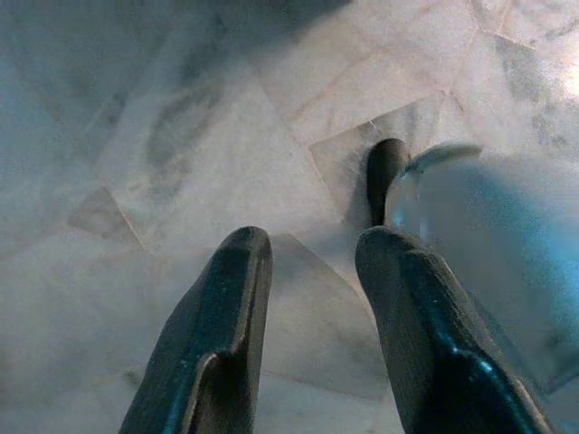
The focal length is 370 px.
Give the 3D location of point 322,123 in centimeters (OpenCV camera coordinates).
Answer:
(4.8, -15.1, 60.0)

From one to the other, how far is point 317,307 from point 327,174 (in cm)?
22.9

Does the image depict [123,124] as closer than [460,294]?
No

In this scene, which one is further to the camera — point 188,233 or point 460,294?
point 188,233

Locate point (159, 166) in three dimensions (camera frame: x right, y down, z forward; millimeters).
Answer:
(-227, -84, 627)

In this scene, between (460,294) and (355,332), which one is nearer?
(460,294)

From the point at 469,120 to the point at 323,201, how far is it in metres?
0.266

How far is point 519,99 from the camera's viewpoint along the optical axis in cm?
58.1

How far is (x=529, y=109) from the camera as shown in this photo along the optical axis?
0.582 metres

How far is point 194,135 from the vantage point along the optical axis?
0.615 m

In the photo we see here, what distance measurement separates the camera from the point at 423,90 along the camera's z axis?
586mm

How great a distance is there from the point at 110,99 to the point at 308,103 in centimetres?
33.0

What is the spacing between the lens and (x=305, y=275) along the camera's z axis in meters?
0.632

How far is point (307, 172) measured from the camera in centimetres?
61.2

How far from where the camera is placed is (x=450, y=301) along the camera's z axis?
0.206 ft

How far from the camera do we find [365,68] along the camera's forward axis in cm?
58.5

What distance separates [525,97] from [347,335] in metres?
0.485

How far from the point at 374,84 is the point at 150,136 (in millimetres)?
379

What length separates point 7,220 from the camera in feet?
2.156

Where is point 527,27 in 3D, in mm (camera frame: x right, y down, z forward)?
(364, -292, 568)

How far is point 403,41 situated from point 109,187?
21.42 inches
